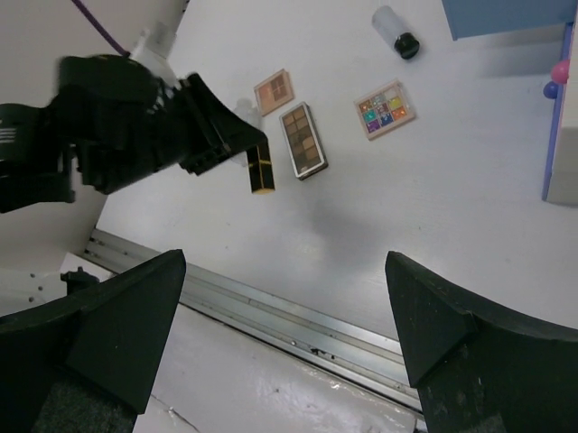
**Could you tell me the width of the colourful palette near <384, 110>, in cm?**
6.8 cm.

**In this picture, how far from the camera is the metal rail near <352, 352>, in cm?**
43.3 cm.

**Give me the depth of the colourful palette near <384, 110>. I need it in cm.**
50.5 cm.

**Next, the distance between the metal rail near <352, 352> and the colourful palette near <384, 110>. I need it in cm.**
33.0 cm.

